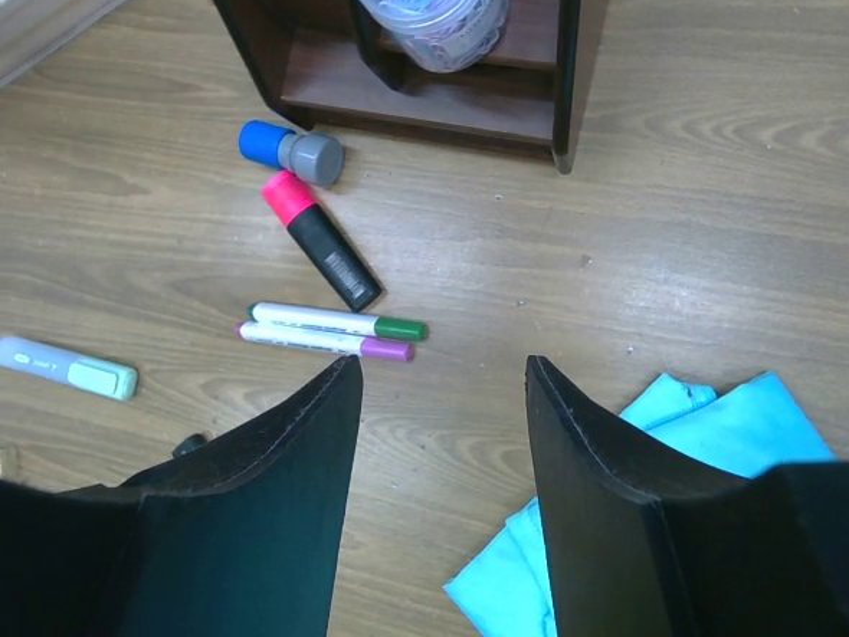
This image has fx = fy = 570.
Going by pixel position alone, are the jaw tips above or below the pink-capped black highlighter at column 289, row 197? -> below
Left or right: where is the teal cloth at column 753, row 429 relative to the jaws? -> right
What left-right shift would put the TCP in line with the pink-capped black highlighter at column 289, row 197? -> left: 4.2 inches
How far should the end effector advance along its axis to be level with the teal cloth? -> around 2.1 inches
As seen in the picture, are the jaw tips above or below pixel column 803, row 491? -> above
